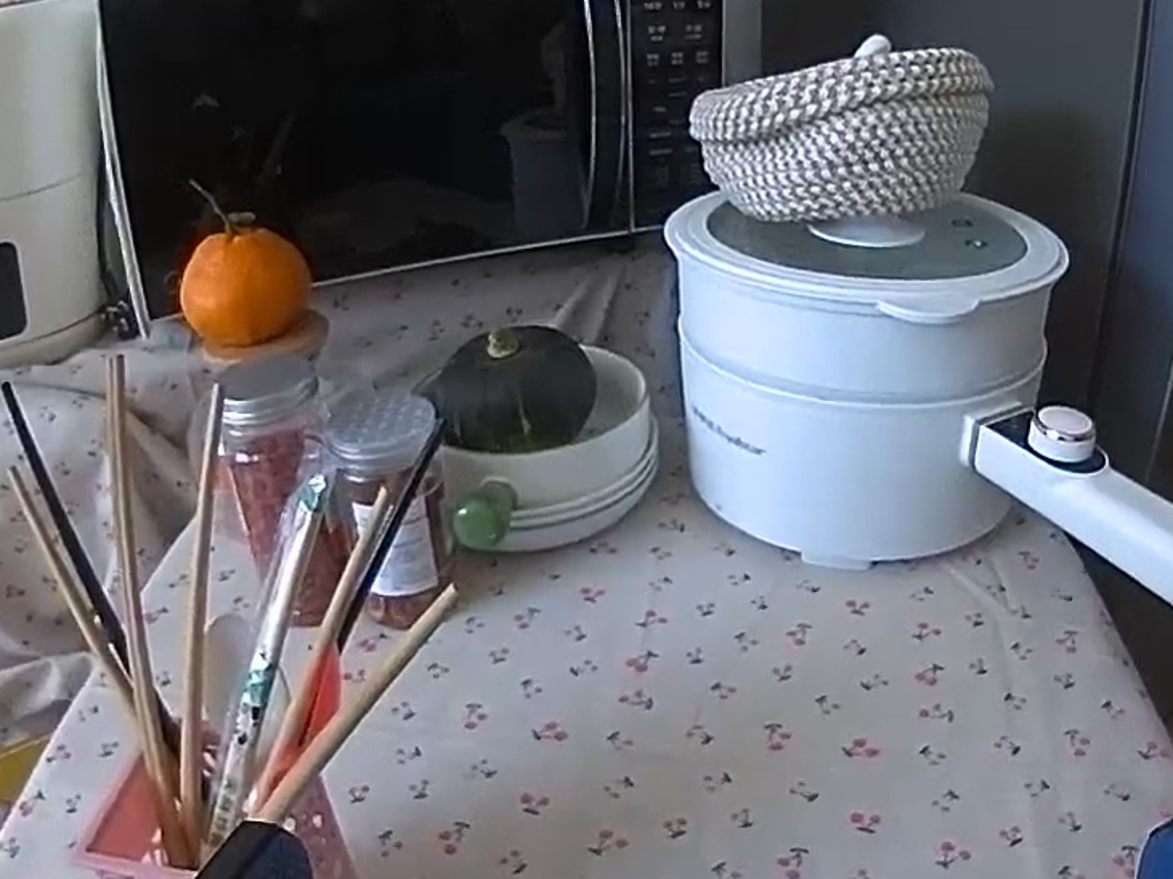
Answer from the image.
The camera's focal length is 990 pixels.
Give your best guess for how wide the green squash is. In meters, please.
That'd be about 0.103 m.
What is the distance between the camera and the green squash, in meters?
The green squash sits about 0.568 m away.
